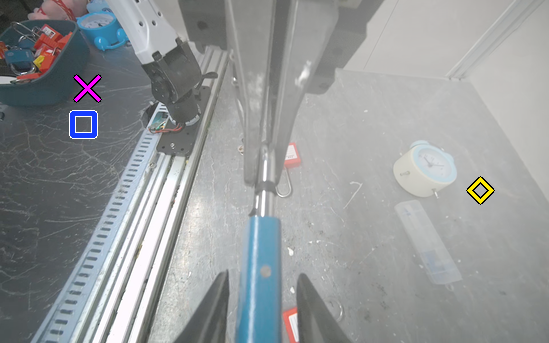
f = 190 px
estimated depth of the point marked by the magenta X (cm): 48.7
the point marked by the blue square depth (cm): 43.3
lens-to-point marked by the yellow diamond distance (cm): 38.9
